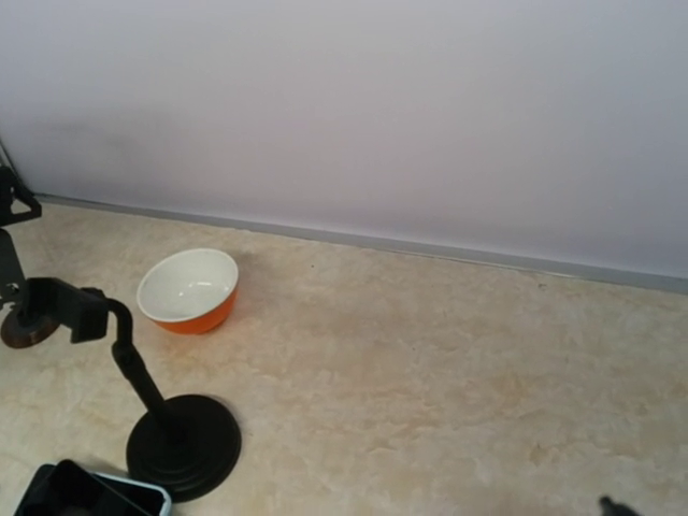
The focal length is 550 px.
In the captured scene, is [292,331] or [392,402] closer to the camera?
[392,402]

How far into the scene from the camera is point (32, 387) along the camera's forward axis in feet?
1.901

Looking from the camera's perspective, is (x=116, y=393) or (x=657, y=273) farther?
(x=657, y=273)

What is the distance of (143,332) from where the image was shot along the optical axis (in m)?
0.628

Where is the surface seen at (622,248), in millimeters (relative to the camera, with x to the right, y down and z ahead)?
(337, -11, 607)

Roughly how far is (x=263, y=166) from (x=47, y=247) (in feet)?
1.232

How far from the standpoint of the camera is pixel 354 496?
44.7 cm

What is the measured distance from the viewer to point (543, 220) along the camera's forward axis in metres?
0.623

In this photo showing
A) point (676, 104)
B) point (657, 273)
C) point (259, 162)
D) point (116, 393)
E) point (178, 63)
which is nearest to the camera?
point (676, 104)

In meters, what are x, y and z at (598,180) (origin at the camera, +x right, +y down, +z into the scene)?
(0.284, -0.086, 0.563)

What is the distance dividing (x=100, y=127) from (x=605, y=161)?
697 mm

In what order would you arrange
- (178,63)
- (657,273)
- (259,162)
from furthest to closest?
(259,162)
(178,63)
(657,273)

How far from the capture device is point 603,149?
0.539 metres

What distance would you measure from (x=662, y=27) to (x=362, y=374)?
442 millimetres

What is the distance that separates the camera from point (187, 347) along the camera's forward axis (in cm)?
60.1

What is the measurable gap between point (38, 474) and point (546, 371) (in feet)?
1.655

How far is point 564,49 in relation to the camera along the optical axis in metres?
0.489

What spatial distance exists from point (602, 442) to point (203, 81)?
1.977 feet

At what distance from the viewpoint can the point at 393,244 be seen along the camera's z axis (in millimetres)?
714

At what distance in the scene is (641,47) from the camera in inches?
18.05

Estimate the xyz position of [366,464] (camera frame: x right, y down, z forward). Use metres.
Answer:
(0.024, 0.183, 0.468)

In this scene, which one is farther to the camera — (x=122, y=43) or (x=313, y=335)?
(x=122, y=43)

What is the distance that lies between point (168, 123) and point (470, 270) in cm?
45.1
